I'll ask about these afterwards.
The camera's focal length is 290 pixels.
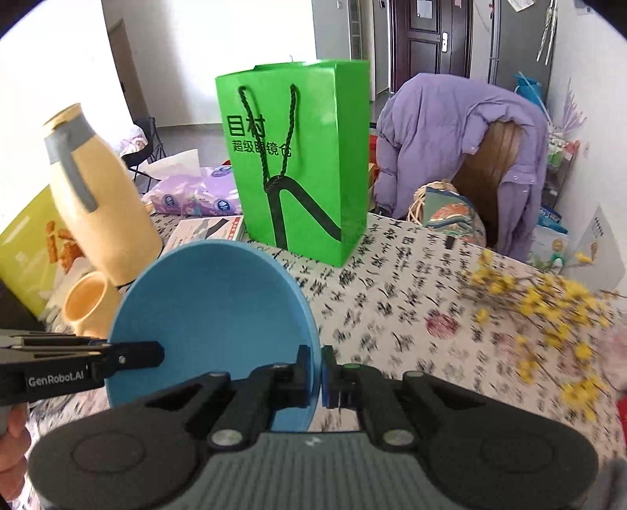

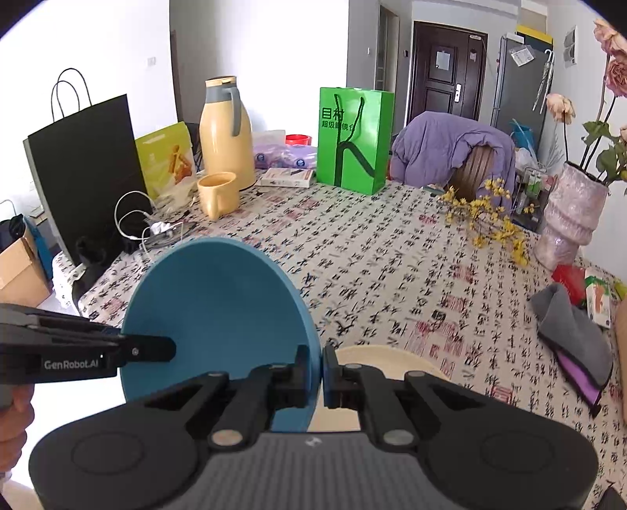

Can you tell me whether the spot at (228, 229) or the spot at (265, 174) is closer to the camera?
the spot at (228, 229)
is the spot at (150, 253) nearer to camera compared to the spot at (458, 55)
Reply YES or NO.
YES
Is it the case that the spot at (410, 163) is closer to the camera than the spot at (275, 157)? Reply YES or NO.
NO
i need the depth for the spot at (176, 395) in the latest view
7.6 centimetres
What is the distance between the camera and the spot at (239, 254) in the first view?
15.8 centimetres
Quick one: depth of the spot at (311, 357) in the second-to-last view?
11.7 centimetres
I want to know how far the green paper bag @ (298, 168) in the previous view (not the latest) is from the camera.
33.6 centimetres
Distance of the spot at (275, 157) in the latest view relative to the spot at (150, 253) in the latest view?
49.5 centimetres
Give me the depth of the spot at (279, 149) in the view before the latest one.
32.7 centimetres
